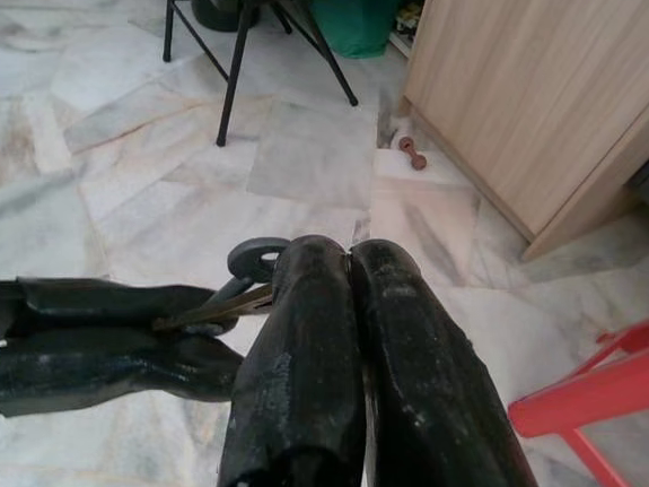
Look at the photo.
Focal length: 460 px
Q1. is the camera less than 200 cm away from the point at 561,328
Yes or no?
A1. yes

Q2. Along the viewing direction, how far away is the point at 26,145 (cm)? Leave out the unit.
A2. 114.8

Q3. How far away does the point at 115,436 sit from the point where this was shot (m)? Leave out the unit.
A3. 0.807

